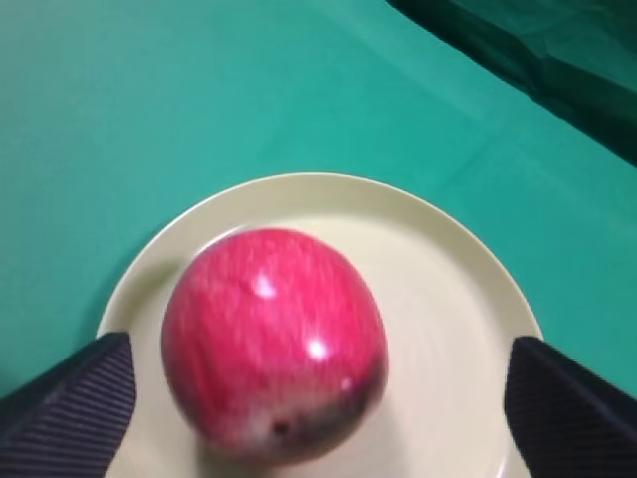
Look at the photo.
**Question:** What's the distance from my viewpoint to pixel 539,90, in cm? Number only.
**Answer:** 34.5

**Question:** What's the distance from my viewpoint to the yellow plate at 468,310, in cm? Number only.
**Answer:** 22.9

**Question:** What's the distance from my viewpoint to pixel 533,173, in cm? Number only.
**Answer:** 28.7

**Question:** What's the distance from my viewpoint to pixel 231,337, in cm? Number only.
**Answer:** 12.7

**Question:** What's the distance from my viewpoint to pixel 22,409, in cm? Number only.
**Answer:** 8.2

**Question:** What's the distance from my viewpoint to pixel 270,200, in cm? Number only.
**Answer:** 24.2

